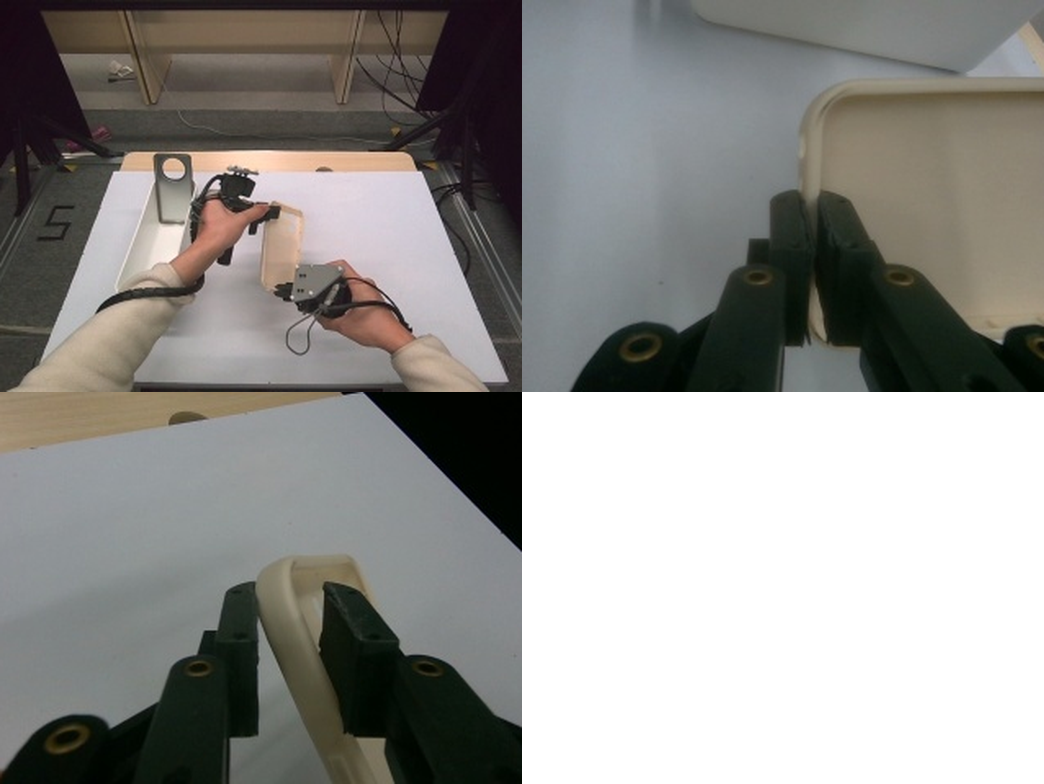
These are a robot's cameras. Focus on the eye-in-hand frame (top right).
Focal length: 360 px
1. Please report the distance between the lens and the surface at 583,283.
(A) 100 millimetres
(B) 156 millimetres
B
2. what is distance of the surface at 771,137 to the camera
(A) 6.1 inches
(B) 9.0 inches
B
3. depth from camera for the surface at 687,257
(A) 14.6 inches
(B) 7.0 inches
B
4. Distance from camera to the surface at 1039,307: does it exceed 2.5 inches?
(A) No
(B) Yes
B
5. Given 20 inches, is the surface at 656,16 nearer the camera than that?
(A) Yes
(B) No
A
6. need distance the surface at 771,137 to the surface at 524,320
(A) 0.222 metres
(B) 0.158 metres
B
